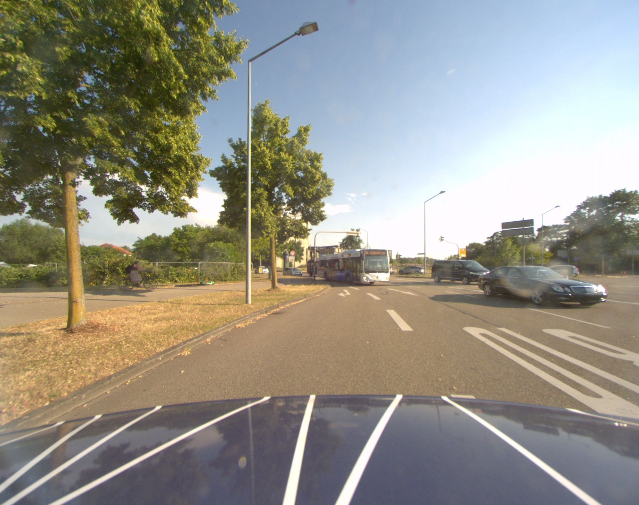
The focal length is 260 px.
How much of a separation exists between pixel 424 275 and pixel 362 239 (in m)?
33.5

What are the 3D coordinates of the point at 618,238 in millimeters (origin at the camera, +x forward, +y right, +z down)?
(63679, 71594, -3306)

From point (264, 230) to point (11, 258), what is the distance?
3574 inches

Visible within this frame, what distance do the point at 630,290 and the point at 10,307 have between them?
29231 mm

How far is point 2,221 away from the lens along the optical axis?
541cm

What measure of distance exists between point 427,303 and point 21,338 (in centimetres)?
1264

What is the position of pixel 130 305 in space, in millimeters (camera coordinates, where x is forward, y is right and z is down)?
(9782, -7443, 2097)

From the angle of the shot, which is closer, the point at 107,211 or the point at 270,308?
the point at 107,211

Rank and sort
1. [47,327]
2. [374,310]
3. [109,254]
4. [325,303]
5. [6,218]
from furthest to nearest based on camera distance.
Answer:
[109,254] > [325,303] > [374,310] > [47,327] > [6,218]

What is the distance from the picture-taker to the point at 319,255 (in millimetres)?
30717

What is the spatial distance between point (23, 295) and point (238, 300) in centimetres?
1093

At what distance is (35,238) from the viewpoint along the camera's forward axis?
62.0 m

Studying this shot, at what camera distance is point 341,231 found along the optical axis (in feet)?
96.4

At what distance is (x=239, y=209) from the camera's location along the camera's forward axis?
14.8 m

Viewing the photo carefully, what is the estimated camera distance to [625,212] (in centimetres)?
6488

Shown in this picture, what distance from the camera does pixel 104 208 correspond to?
658 centimetres

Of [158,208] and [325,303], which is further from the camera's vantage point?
[325,303]

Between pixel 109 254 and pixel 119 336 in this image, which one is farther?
pixel 109 254

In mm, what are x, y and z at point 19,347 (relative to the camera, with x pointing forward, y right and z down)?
(4609, -5690, 1796)

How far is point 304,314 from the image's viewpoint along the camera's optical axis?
29.0ft

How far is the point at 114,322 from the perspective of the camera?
7167 millimetres

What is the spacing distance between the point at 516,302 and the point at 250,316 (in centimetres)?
1091

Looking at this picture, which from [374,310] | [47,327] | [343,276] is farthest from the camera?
[343,276]
